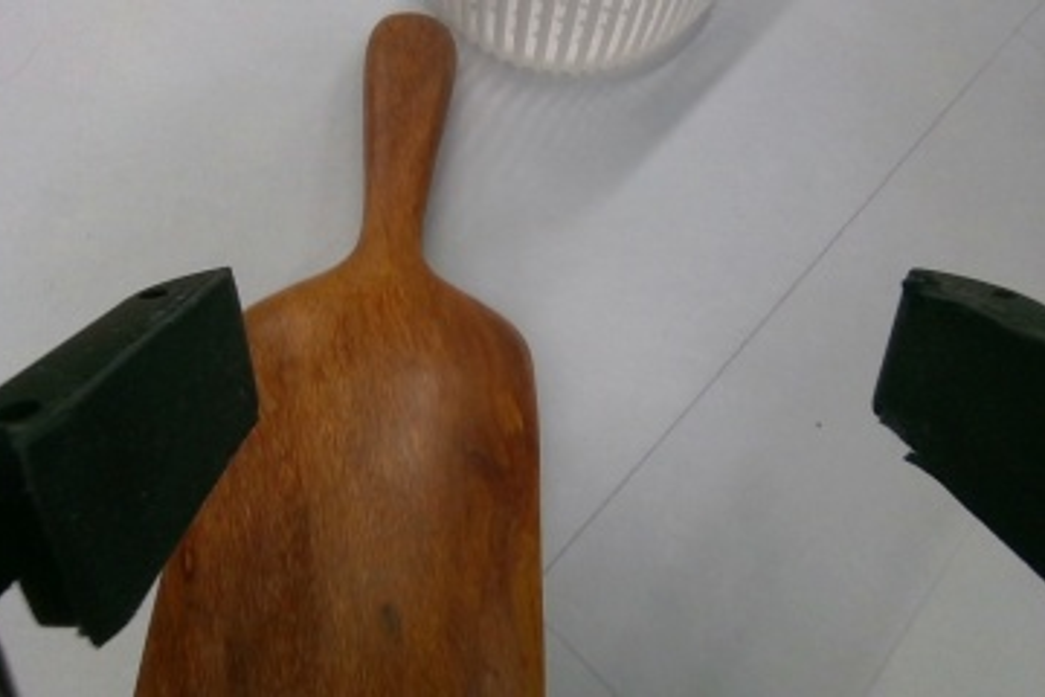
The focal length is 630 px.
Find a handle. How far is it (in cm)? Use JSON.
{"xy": [410, 50], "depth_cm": 20.2}
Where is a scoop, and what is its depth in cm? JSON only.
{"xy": [352, 588], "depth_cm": 12.9}
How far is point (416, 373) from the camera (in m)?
0.151
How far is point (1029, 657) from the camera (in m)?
0.190
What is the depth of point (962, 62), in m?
0.252
